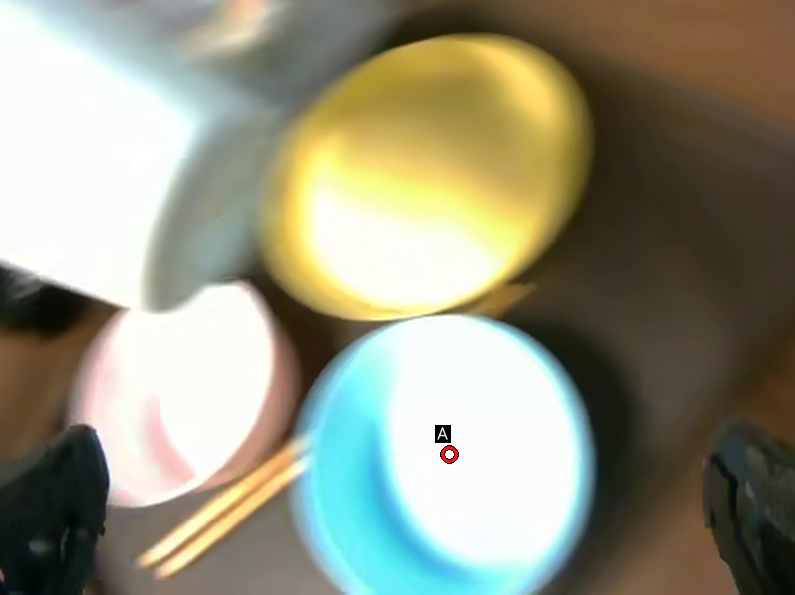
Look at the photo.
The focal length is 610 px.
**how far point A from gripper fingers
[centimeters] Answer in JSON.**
{"result_cm": 20.7}

